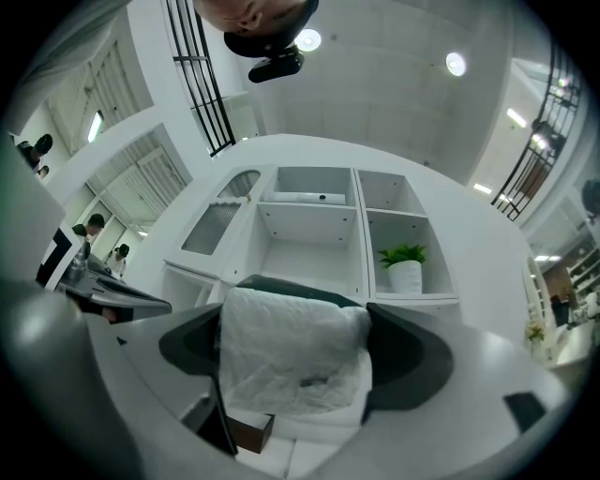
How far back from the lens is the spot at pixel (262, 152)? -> about 156 cm
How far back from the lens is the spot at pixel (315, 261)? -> about 64 cm
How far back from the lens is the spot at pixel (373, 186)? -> about 68 cm
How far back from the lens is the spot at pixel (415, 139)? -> about 255 cm
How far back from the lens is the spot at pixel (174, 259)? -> about 40 cm
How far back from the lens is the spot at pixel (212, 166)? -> about 158 cm
